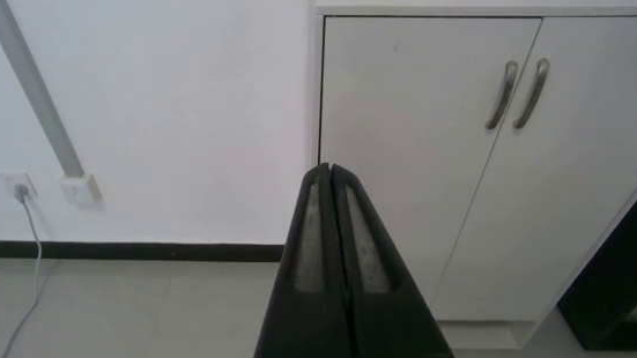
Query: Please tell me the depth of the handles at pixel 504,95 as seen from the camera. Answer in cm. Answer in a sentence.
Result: The picture puts the handles at pixel 504,95 at a depth of 45.1 cm.
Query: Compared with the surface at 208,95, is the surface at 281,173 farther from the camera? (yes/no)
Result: yes
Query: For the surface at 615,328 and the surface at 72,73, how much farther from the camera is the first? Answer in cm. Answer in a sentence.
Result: Along the depth axis, the surface at 615,328 lies beyond the surface at 72,73 by 11.6 cm.
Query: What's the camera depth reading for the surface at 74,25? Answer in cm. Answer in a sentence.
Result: Along the camera's viewing axis, the surface at 74,25 is 63.2 cm out.
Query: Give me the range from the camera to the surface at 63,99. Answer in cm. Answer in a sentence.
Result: The picture puts the surface at 63,99 at a depth of 70.9 cm.
